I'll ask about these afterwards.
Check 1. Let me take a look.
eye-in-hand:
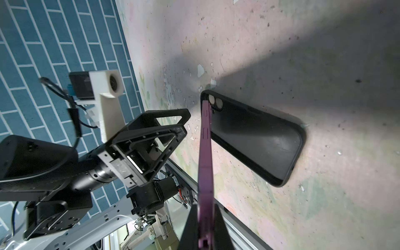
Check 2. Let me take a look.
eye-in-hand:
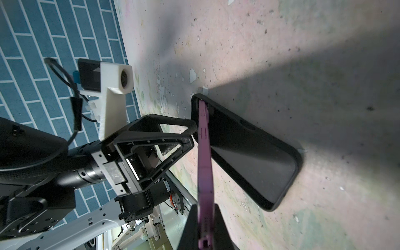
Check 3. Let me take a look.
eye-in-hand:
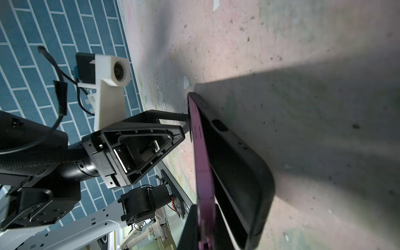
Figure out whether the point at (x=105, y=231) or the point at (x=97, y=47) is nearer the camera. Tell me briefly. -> The point at (x=105, y=231) is closer to the camera.
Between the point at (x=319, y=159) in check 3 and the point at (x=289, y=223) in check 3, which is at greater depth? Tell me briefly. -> The point at (x=289, y=223) in check 3 is farther.
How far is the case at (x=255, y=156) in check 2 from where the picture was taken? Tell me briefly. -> Roughly 0.143m.
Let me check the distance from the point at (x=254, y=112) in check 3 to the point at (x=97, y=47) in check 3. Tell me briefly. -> ~0.688m
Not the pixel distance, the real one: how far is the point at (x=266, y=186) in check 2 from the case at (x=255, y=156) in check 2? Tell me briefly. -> Roughly 0.032m.
